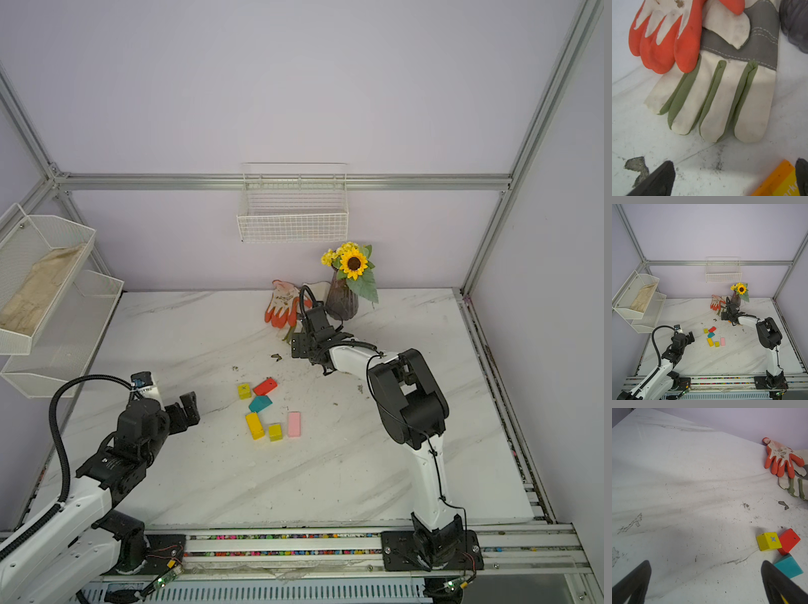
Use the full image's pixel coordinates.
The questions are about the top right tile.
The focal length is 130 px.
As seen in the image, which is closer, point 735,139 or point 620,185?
point 735,139

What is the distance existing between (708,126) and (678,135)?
42mm

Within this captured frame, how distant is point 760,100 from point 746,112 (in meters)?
0.019

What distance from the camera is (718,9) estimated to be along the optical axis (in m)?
0.163

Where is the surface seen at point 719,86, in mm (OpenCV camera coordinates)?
(11, -13, 144)

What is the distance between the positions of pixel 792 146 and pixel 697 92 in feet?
0.377

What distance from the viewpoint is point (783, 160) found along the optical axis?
12.0cm

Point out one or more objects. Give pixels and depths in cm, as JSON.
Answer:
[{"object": "cream glove", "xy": [720, 101], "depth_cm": 13.8}]

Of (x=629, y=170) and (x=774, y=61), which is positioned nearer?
(x=774, y=61)

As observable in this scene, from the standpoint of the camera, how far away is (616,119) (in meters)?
0.183

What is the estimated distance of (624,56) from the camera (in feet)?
0.677

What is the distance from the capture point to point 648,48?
17.0 cm

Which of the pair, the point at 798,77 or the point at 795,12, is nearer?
the point at 795,12

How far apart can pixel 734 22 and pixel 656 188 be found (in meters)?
0.164

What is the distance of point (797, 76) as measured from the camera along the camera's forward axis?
13.3 cm

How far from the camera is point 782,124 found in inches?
4.98

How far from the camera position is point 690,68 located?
154 mm

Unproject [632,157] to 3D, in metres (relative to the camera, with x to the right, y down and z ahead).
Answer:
(-0.083, 0.062, 0.164)
